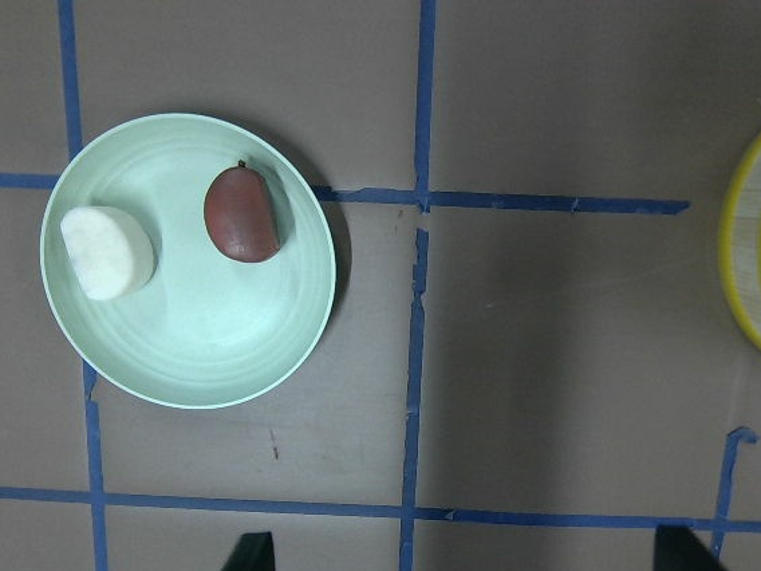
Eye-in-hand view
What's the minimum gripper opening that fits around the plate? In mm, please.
198

